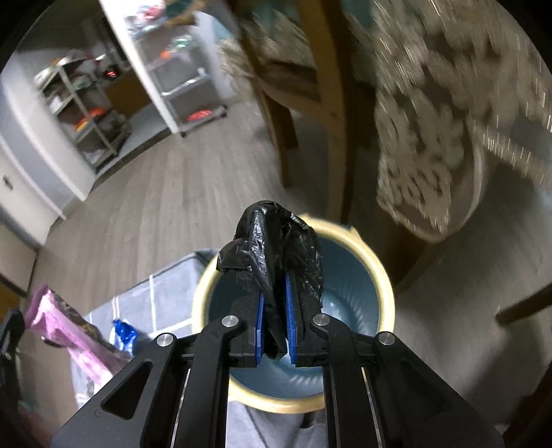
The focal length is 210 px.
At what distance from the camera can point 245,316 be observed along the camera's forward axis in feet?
0.263

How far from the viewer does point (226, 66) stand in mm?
549

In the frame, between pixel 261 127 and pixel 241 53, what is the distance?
0.549 m

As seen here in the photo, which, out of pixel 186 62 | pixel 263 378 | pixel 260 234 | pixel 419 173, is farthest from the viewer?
pixel 186 62

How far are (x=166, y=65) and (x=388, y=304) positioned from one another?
5.162ft

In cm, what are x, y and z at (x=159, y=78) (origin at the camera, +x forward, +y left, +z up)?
(96.8, 76.4, 96.8)

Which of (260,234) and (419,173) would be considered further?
(419,173)

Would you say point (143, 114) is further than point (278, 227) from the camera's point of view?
Yes

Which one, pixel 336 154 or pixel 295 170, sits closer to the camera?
pixel 336 154

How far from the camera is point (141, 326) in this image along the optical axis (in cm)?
30.5

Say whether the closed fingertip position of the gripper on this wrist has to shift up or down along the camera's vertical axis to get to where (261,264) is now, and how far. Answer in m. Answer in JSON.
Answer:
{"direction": "up", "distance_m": 0.018}

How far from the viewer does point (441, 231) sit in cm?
15.3

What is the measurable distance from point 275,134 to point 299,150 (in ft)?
0.948

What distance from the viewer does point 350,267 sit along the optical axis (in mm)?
298

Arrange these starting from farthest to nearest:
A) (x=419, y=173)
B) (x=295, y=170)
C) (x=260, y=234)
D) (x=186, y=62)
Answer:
(x=186, y=62), (x=295, y=170), (x=419, y=173), (x=260, y=234)

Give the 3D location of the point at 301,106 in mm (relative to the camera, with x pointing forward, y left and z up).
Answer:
(294, -38, 191)

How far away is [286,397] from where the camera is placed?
0.198m

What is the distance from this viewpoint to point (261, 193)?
0.739 m

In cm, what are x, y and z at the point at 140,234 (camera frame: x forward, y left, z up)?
(80.3, 60.3, -3.2)

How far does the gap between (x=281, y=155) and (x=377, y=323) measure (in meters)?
0.537

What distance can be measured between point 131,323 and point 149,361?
0.381m

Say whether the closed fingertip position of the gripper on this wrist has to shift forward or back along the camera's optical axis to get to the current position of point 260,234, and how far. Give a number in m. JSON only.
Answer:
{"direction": "back", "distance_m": 0.020}

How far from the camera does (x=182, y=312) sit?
303mm

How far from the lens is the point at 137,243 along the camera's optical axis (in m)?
0.779

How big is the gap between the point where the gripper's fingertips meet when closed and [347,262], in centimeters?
19.4

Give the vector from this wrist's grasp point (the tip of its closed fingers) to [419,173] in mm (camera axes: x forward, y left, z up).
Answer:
(19, -122, 83)

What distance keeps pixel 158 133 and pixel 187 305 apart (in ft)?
5.717
